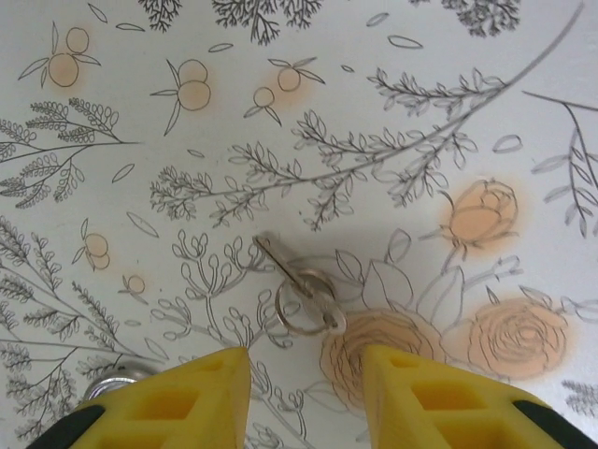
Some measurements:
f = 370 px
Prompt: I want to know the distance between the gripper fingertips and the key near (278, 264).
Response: The key near (278, 264) sits 0.035 meters from the gripper's fingertips.

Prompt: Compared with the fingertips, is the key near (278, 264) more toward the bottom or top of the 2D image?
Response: The key near (278, 264) is nearer the top of the 2D image than the fingertips.

